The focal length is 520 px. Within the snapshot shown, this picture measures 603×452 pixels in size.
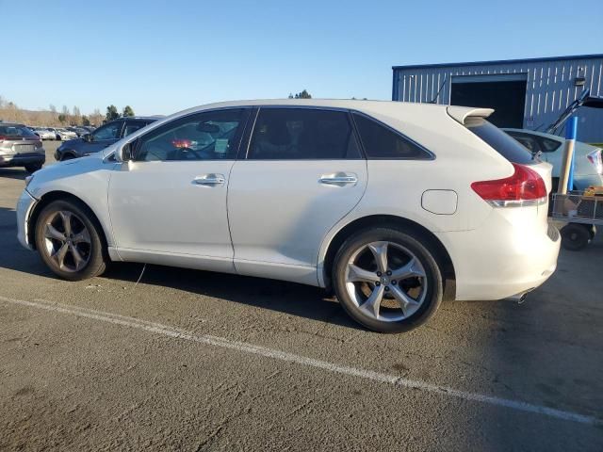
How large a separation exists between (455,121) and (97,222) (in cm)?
328

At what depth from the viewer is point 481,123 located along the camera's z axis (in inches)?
160

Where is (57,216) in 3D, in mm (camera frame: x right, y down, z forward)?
(-2348, -95, 5020)

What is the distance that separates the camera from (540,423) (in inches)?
109

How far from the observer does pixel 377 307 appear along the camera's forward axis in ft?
12.7

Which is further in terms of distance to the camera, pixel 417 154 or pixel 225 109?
pixel 225 109

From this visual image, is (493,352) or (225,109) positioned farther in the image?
(225,109)

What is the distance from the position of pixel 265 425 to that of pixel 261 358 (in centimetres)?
78

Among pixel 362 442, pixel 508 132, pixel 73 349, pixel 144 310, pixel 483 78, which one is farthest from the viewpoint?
pixel 483 78

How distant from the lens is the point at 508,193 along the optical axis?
353 cm

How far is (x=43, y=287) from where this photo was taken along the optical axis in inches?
193

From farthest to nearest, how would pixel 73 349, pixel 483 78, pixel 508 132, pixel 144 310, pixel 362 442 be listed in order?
pixel 483 78
pixel 508 132
pixel 144 310
pixel 73 349
pixel 362 442

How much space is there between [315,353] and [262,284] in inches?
61.3

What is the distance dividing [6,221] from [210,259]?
5242 mm

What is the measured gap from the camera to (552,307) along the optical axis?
4547 millimetres

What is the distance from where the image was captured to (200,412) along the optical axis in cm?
284

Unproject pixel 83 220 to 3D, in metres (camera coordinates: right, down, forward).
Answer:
(-2.03, -0.05, 4.86)

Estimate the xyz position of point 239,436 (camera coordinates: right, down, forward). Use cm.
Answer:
(-31, 106, 264)

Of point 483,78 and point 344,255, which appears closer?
point 344,255

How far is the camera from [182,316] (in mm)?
4215

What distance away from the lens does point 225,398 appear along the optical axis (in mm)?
2988

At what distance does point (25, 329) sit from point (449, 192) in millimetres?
3282

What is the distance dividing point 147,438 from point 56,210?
10.1 feet
